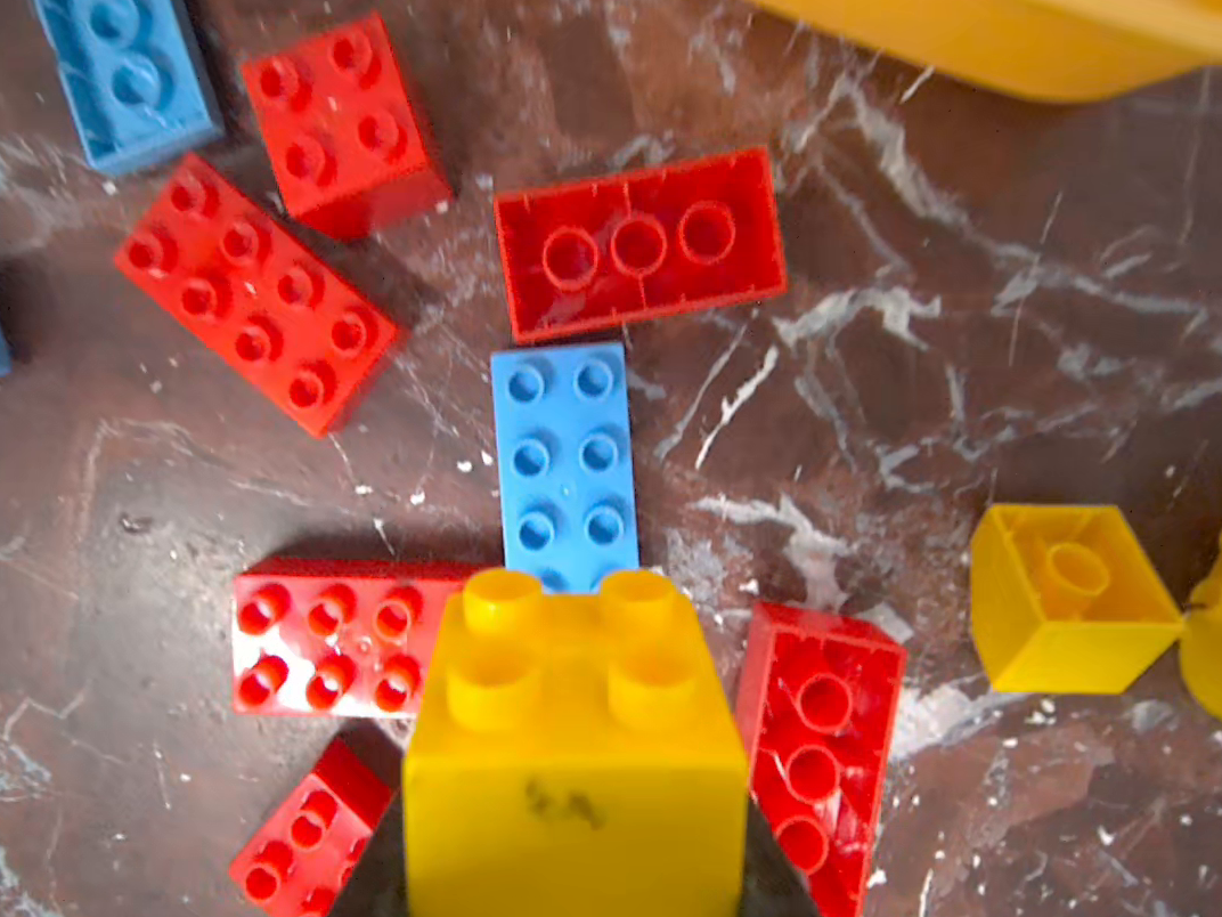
Prompt: Explaining to a person looking back at the camera: is the red lego at (x=213, y=258) on their left or right relative to the small yellow lego at (x=578, y=767)?
Response: Right.

Prompt: To reach the red lego at (x=213, y=258) starting at the small yellow lego at (x=578, y=767), which would be the wrong way to move in the image, right or left?
Response: Right.

Prompt: Does the small yellow lego at (x=578, y=767) miss out on being the more distant of it and the red lego at (x=213, y=258) from the lens?
Response: Yes.

Prompt: Suppose one were moved onto the camera's line of sight to the other, both keeping their distances. Which of the red lego at (x=213, y=258) or the small yellow lego at (x=578, y=767) would do the blocking?
Response: The small yellow lego.

